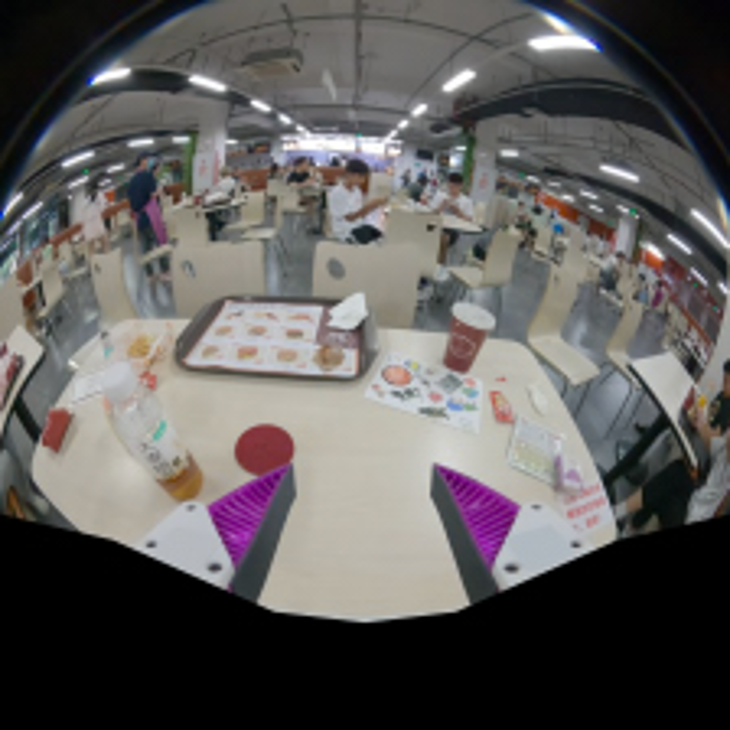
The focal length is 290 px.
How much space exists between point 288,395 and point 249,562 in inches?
16.54

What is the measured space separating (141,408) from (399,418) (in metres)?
0.377

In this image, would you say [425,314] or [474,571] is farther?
[425,314]

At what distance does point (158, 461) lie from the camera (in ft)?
0.768

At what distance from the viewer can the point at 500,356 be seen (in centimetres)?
64.0

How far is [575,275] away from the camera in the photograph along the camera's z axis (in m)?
1.240

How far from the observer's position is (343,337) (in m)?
0.619

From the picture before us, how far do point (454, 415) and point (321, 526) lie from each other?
0.963ft

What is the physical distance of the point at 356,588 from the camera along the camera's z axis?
250mm

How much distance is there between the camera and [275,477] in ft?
0.424

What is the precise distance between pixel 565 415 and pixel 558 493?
0.213 meters

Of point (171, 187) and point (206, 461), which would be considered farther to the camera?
point (171, 187)

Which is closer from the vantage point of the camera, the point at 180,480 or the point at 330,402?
the point at 180,480

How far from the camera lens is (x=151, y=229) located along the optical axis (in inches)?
79.45

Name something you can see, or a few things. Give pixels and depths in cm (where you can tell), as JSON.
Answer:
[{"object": "round dark-red cup", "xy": [265, 451], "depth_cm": 38.3}, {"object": "clear plastic bottle", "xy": [154, 441]}]

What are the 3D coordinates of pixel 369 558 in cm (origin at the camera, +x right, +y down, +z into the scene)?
(0.5, 23.3, 28.2)

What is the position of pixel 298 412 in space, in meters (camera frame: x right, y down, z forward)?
(-0.110, 0.079, 0.454)

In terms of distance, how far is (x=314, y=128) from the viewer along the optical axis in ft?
17.717
